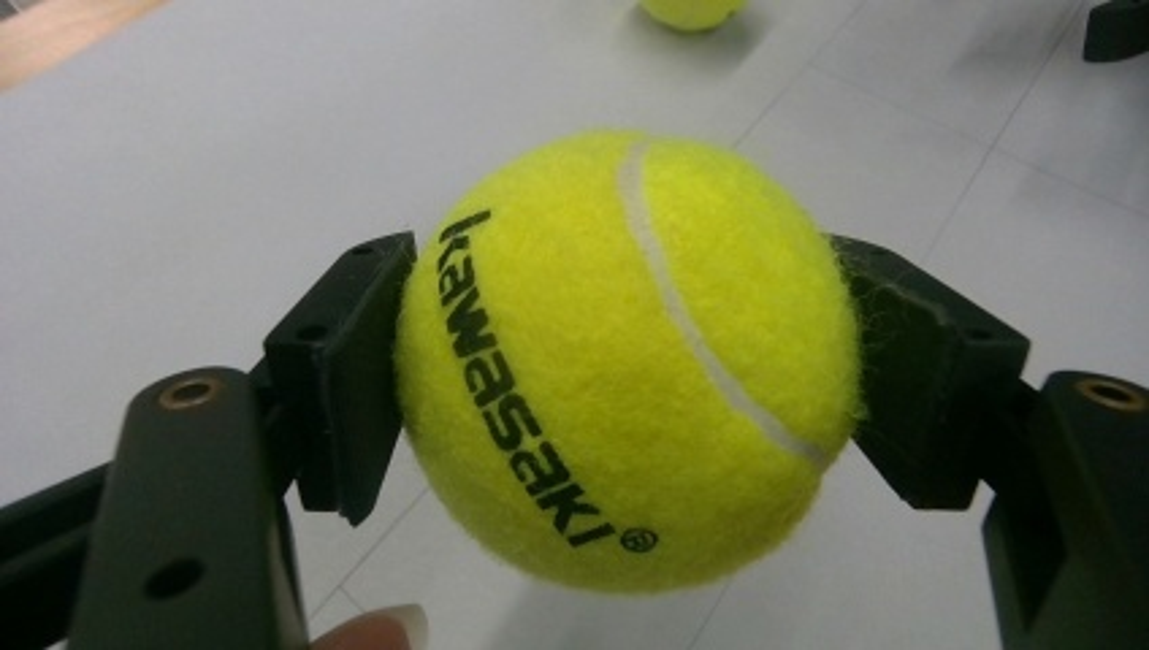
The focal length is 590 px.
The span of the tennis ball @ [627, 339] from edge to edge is 6.7 cm.
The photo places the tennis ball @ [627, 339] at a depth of 7.2 cm.
